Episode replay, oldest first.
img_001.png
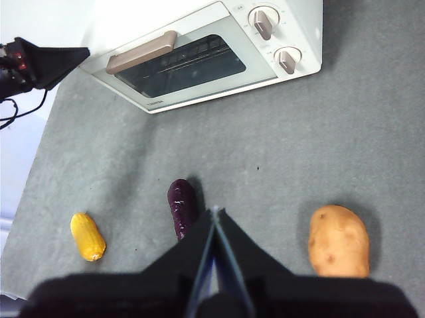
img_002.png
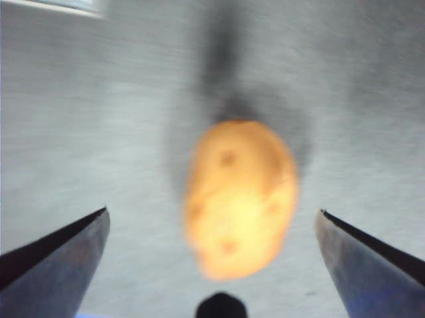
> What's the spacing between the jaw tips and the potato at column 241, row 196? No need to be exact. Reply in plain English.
About 0.03 metres from the potato at column 241, row 196.
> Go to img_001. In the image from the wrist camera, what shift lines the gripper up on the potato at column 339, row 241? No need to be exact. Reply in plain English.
I'd say 0.13 metres right and 0.13 metres down.
